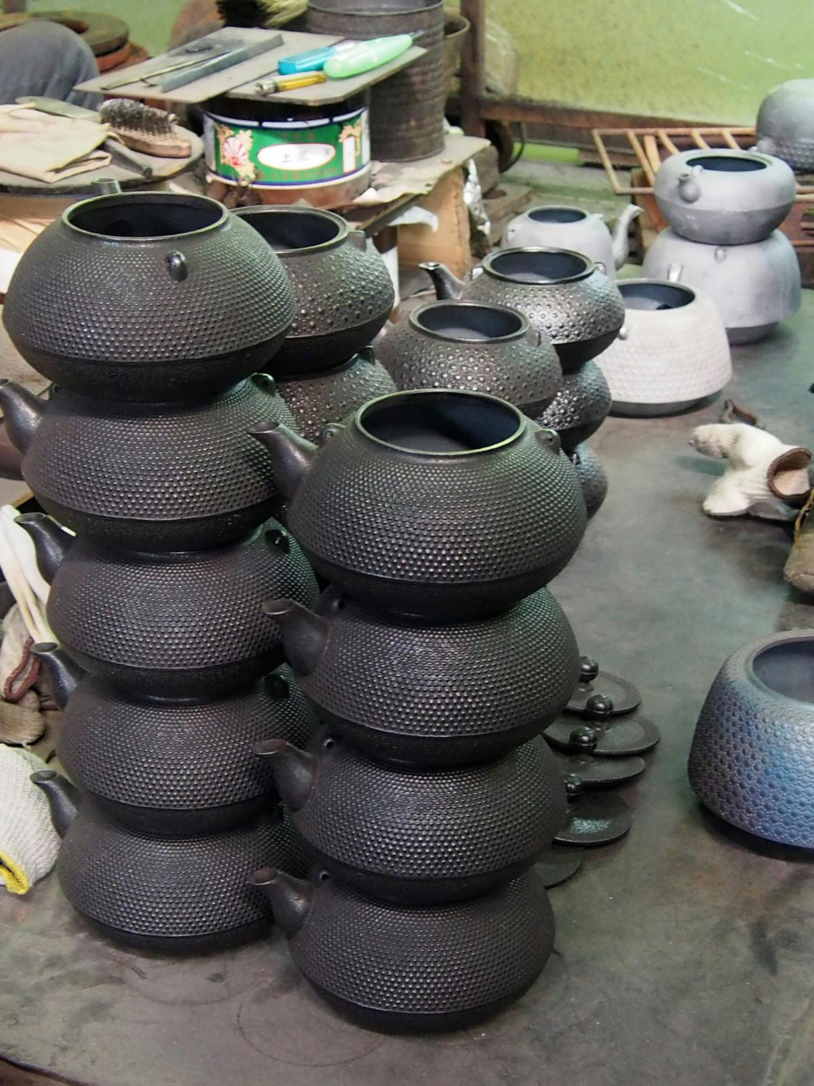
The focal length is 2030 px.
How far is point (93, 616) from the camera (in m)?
1.317
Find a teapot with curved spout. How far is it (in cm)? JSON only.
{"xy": [446, 829], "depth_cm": 125.3}
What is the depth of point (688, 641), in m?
1.767
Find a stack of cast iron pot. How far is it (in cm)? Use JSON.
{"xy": [423, 703], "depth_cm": 121.9}
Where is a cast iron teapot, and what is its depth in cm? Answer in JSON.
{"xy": [430, 503], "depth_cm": 119.2}
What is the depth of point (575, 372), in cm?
179.5
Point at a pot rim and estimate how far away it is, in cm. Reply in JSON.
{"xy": [440, 393], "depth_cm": 130.1}
